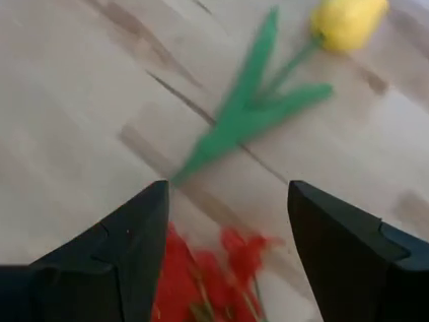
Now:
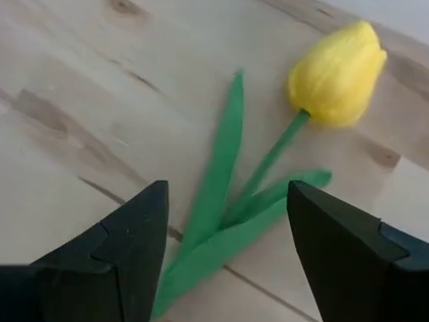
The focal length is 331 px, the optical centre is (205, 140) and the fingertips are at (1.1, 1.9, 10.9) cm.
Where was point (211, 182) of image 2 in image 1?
[243, 81]
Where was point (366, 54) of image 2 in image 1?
out of view
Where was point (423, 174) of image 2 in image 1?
[406, 101]
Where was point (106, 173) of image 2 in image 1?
[166, 71]
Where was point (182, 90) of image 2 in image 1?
[230, 16]
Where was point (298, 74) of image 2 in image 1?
[318, 6]
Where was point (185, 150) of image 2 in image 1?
[227, 59]
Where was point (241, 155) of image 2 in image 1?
[268, 65]
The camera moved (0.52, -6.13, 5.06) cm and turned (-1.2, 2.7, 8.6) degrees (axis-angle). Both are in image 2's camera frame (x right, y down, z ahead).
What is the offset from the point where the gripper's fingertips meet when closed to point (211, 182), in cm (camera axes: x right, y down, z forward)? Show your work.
In image 1: (243, 81)
Lens distortion: small
Without the rotation = (243, 81) rotated by (1.2, -2.7, -8.6) degrees = (218, 70)
Disparity in y = 70 - 182 = -112 px
Pixels from centre = 70 - 140 = -70 px
Depth = (focal length · move down - pixels from centre · move ahead) / disparity = (331 · (-6.13) - (-70) · 5.06) / (-112) = (-2029.03 - (-354.2)) / (-112) = -1674.83 / (-112) = 15.0 cm
Right of the camera = (x - centre x) · depth / focal length = (211 - 205) · 15.0 / 331 = 0.3 cm
Down from the camera = (y - centre y) · depth / focal length = (182 - 140) · 15.0 / 331 = 1.9 cm
From the fingertips = (right, down, depth) - fingertips = (0.3, 1.9, 15.0) - (1.1, 1.9, 10.9) = (-0.8, 0.0, 4.1) cm
Between the fingers? no
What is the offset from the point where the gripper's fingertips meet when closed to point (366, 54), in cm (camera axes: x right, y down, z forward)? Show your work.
In image 1: out of view, so can't triangulate
Depth ≈ 13.7 cm
Right of the camera = (x - centre x) · depth / focal length = (366 - 205) · 13.7 / 331 = 6.7 cm
Down from the camera = (y - centre y) · depth / focal length = (54 - 140) · 13.7 / 331 = -3.6 cm
From the fingertips = (right, down, depth) - fingertips = (6.7, -3.6, 13.7) - (1.1, 1.9, 10.9) = (5.6, -5.5, 2.8) cm
Between the fingers? no
